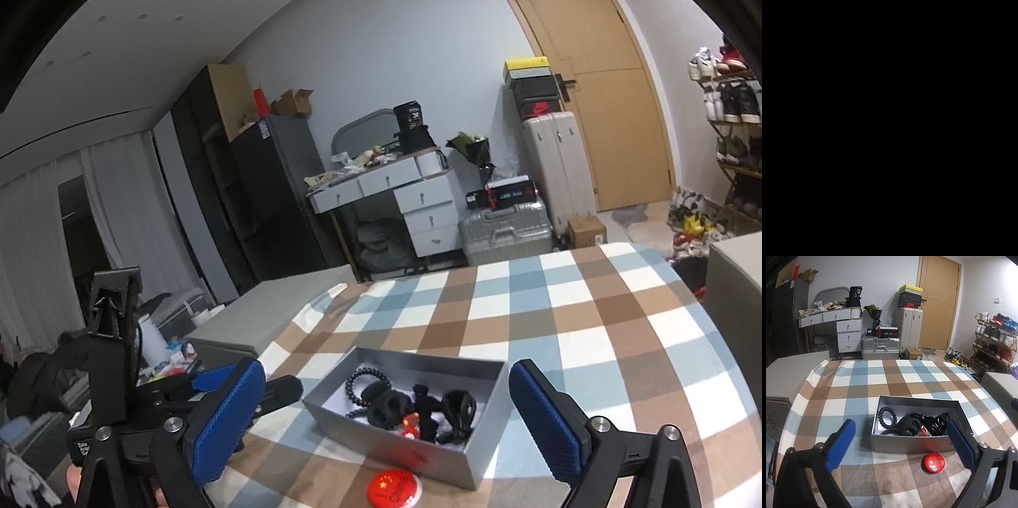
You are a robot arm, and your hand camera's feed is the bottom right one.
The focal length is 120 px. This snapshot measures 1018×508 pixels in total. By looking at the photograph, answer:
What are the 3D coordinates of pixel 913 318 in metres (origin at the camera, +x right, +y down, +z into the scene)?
(0.280, -0.871, 1.442)

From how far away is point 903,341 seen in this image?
1.610 meters

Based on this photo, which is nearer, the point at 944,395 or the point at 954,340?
the point at 944,395

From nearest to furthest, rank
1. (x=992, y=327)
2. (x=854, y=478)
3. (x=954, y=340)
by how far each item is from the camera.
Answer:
(x=854, y=478), (x=992, y=327), (x=954, y=340)

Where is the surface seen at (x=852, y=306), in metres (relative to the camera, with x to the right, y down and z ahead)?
(-0.555, -1.014, 1.312)

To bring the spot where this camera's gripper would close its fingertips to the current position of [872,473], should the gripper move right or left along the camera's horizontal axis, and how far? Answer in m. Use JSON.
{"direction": "left", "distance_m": 0.047}

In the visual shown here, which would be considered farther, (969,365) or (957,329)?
(957,329)

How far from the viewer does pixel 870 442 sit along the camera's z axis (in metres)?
0.217

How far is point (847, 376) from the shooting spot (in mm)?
424

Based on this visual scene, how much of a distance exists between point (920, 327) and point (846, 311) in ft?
3.367

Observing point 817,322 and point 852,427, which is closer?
point 852,427

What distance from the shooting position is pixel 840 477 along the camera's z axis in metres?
0.145

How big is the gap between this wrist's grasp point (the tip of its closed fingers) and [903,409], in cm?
13.4

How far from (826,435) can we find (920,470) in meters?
0.207

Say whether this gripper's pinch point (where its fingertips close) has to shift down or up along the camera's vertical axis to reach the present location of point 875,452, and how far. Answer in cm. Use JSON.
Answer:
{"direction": "down", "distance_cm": 9.2}

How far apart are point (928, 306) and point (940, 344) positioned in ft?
2.751

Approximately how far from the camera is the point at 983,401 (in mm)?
338

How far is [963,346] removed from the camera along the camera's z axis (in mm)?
1941

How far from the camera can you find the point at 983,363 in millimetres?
1255

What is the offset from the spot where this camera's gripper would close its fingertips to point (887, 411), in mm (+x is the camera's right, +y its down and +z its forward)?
(-21, 24, 127)

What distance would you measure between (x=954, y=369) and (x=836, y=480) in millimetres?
614

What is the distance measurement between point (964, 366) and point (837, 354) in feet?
6.053

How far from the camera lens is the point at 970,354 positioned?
1760mm

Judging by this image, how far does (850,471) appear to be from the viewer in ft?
0.520

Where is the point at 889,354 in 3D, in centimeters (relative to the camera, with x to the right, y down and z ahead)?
(-4.0, -34.2, 145.4)

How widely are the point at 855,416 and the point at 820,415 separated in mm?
98

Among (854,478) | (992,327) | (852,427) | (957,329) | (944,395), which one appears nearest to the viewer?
(852,427)
